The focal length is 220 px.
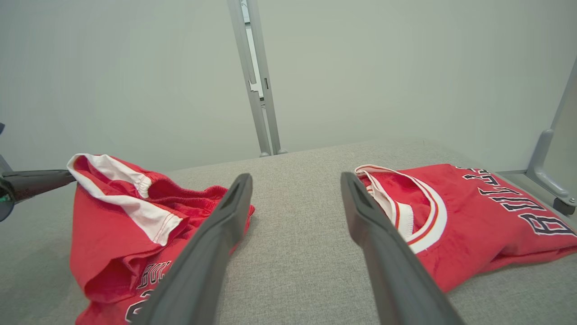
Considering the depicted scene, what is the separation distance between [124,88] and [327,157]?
70.3 centimetres

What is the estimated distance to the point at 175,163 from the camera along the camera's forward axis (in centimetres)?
84.4

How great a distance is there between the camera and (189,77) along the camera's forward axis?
28.15 inches

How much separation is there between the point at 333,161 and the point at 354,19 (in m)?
0.504

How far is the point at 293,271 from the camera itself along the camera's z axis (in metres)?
0.243

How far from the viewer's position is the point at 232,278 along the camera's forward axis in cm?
24.3

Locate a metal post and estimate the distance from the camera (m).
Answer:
(250, 76), 0.733 m

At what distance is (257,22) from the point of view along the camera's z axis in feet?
2.192

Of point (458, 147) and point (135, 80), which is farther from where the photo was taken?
point (458, 147)

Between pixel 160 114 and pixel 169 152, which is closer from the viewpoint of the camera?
pixel 160 114

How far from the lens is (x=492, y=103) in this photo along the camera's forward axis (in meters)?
0.796

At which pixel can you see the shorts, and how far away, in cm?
(117, 221), 24.7 cm

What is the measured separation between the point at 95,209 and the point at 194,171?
0.248m

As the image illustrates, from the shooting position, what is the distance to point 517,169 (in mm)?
928

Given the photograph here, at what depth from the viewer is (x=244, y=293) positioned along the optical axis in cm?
22.8

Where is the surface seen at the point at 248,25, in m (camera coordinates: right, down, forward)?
(-0.123, -0.419, 0.674)

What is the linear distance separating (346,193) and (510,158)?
122.0 centimetres

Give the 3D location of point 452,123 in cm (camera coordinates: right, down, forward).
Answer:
(62.5, -14.8, 83.1)

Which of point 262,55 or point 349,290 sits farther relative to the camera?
point 262,55
